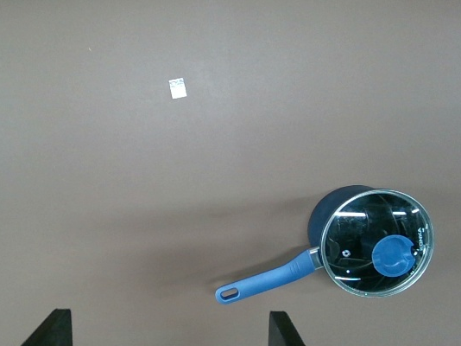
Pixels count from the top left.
If the lid were moved halfway toward the small white tag near (177,83), would it then be right of the small white tag near (177,83) in the camera's view? Answer: yes
If the aim is to nudge the lid so it ends up further from the small white tag near (177,83), should the gripper contact the lid on its left or right side from the camera's perspective? Answer: left
Once the picture is rotated 180 degrees, which would have the smaller top-origin y pixel value, the small white tag near (177,83) or the lid? Answer: the lid
If the robot collected items in top-down order as shown in the photo, which of the lid or the small white tag near (177,83) would be collected earlier? Answer: the small white tag
